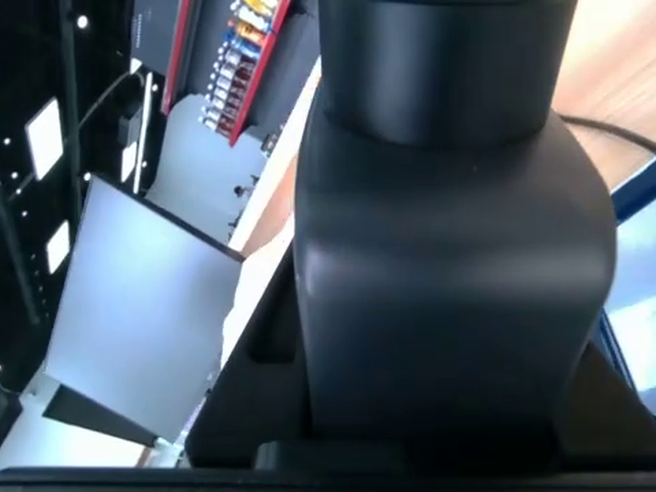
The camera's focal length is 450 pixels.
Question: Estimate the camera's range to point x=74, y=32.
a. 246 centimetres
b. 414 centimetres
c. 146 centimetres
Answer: b

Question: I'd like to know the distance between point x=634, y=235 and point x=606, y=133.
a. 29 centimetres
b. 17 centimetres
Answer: b

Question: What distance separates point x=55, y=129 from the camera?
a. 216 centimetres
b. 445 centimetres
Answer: b

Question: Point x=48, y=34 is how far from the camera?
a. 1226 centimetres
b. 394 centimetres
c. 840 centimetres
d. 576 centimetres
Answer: b

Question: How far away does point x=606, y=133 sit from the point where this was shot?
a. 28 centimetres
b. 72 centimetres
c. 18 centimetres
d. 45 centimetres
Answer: a

